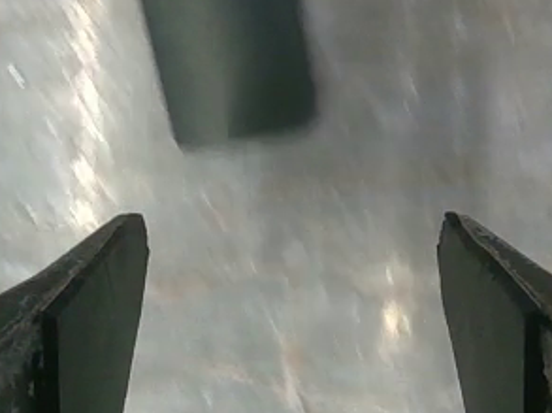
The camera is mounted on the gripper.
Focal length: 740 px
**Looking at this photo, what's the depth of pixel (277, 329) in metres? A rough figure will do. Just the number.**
0.21

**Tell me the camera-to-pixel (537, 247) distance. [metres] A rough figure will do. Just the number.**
0.20

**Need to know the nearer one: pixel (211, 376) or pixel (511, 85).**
pixel (511, 85)

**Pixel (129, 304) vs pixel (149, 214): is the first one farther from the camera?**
no

